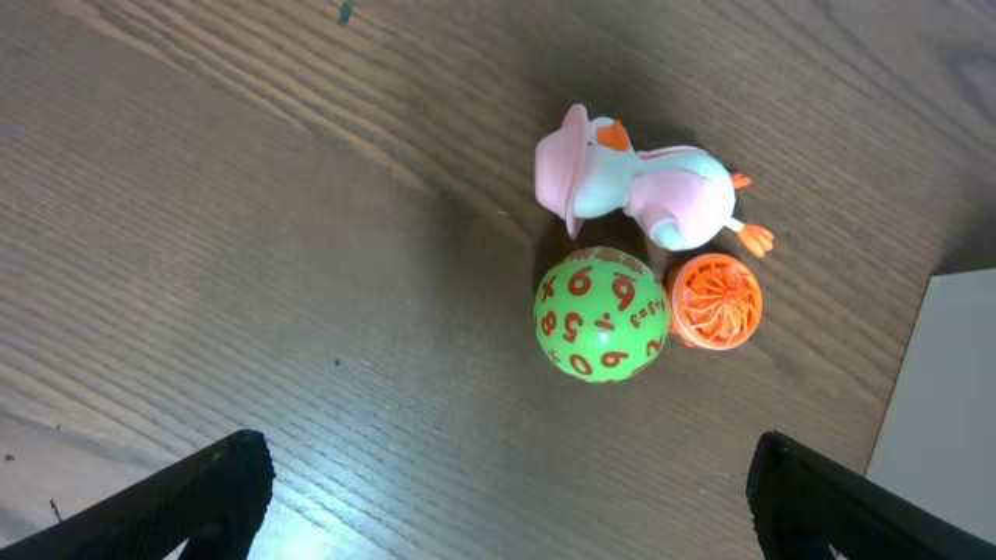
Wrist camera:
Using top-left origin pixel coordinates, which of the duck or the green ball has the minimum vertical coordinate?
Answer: The duck.
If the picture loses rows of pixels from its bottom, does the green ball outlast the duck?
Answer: No.
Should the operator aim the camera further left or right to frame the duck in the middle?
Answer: Right.
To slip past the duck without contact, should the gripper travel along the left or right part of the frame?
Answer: Left.
